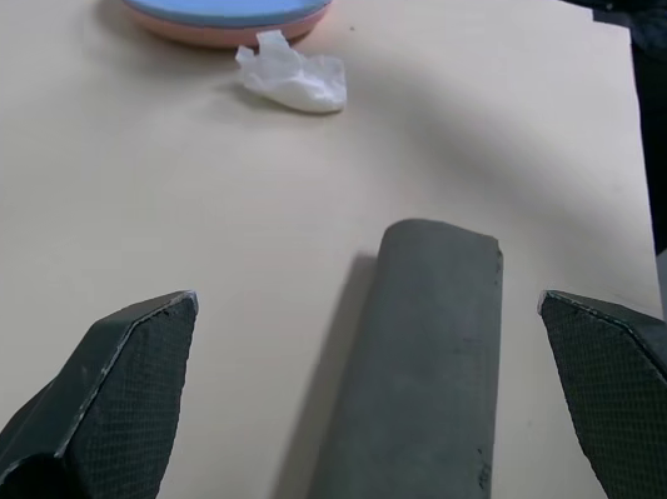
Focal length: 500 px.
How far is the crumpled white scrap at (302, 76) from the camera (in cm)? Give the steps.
True span ≈ 8.1 cm
Edges: (238, 49), (346, 96)
Apparent span = √((346 − 238)² + (96 − 49)²) = 118 px
Depth = focal length × true span ÷ apparent span = 500 × 8.1 ÷ 118 = 34.3 cm
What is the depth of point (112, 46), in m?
0.392
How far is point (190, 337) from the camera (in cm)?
9.6
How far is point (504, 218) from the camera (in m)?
0.286
